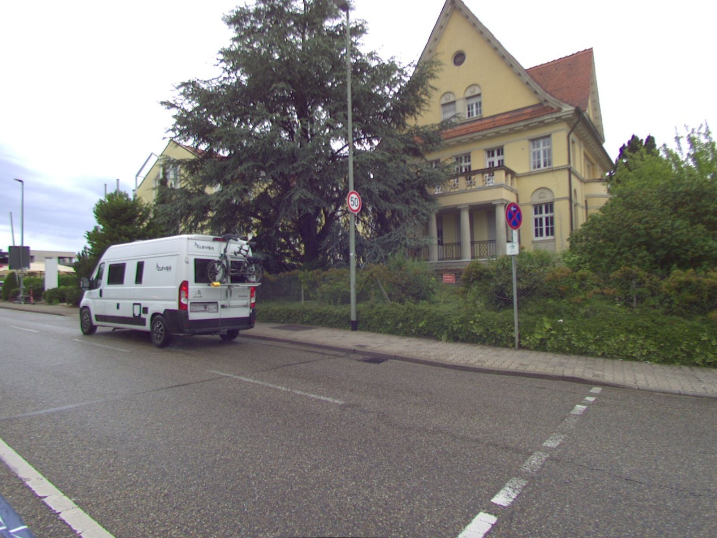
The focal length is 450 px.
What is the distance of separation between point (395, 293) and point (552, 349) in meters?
4.22

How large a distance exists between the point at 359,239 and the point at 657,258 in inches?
381

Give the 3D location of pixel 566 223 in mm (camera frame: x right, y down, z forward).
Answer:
(9903, -2110, 21863)

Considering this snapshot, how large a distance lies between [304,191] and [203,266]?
655cm

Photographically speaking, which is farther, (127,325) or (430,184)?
(430,184)

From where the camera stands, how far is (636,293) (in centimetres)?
1051

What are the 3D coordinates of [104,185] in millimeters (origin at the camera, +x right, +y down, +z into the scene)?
(-15459, -4934, 26419)

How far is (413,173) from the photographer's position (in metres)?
16.7

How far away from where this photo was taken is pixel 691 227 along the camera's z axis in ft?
30.4

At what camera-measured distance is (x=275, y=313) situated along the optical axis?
33.0ft

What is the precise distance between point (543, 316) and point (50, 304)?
29973 millimetres

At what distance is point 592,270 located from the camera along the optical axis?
917cm

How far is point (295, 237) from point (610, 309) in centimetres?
1560

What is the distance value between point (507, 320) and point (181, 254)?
7144 mm

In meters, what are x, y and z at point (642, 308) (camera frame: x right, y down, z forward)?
(5.40, 0.73, 8.82)

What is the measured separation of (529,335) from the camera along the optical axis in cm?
957

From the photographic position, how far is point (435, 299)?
12338 millimetres

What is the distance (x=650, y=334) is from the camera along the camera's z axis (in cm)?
859

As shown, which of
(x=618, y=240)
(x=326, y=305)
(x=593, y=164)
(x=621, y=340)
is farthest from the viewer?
(x=593, y=164)

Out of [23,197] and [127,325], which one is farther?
[23,197]

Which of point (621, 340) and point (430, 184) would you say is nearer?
point (621, 340)

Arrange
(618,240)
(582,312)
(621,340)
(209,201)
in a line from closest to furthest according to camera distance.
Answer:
1. (621,340)
2. (582,312)
3. (618,240)
4. (209,201)

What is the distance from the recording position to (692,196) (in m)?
9.45
